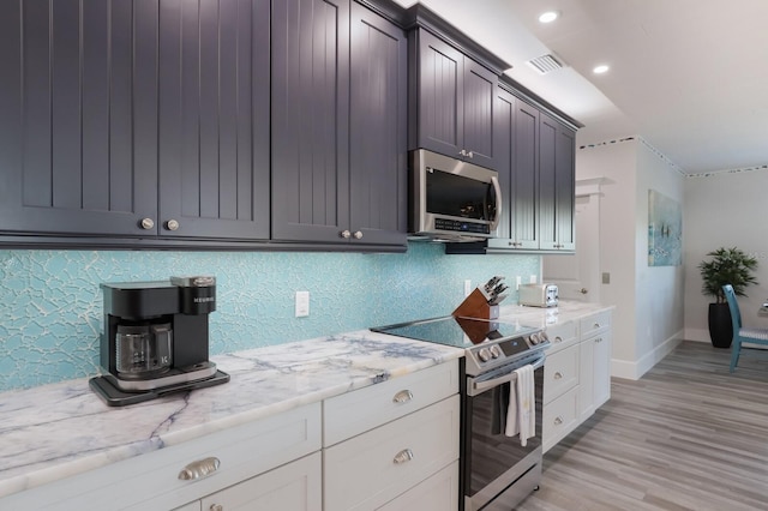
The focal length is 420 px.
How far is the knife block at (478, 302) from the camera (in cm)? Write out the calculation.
Edges: (452, 312), (498, 312)
Physical span ≈ 30.5 cm
Apparent span = 498 - 452 = 46 px
Distance from the camera = focal length · physical span / apparent span = 420 · 30.5 / 46 = 278.5 cm
